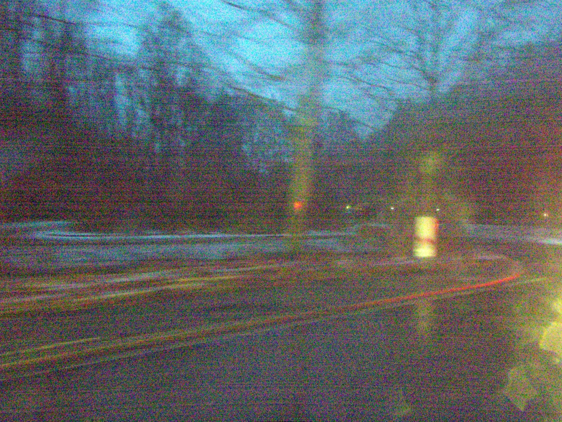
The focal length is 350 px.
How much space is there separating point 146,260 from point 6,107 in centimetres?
397

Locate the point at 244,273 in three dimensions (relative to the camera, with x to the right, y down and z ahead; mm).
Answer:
(-711, 1162, 6741)

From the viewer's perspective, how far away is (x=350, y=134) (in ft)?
33.6

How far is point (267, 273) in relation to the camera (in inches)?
267

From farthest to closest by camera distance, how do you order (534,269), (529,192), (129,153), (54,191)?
1. (529,192)
2. (534,269)
3. (129,153)
4. (54,191)

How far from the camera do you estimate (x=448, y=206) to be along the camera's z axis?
13471 mm

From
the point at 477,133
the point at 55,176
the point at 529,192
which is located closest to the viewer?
the point at 55,176

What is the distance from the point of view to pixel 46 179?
6.88 metres

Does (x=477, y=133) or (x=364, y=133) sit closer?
(x=364, y=133)

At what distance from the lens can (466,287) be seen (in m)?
6.77

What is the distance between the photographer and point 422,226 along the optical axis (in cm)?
864

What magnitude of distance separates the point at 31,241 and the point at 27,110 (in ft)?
7.68

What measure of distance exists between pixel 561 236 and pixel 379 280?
861 inches

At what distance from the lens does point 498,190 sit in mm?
54278

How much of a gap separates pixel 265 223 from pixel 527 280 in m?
6.25

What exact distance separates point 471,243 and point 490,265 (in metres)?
4.43

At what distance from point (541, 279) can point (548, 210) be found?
51.1 meters

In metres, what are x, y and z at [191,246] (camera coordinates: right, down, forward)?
(-2.03, 0.77, 7.91)

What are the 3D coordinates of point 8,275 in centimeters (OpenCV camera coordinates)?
(-461, 105, 595)

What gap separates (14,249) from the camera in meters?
6.15

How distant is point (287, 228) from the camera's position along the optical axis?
9.05 m

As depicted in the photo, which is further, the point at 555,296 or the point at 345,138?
the point at 345,138

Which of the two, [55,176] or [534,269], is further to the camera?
[534,269]
